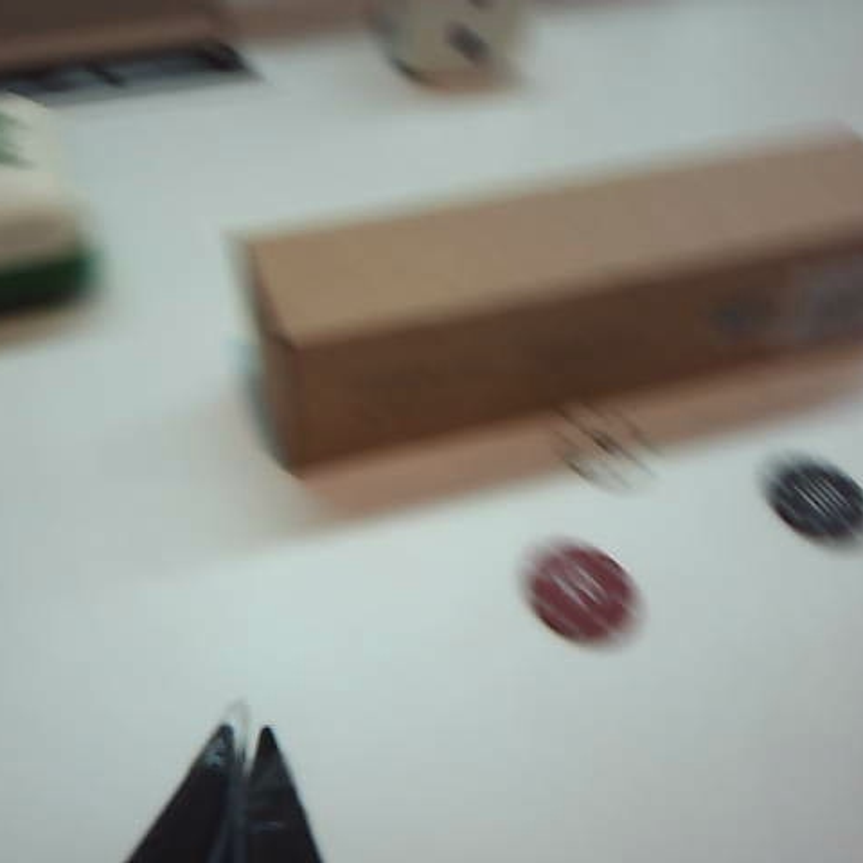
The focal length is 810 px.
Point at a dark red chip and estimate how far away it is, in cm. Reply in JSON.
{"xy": [583, 594], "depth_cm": 29.3}
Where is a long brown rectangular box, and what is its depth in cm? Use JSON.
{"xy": [576, 286], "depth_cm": 29.9}
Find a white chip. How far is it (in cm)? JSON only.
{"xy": [604, 448], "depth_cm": 33.7}
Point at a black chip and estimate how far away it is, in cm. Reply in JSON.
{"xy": [815, 497], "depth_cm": 32.1}
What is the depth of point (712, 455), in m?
0.335
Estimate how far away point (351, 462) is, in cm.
33.1
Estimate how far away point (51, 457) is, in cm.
33.4
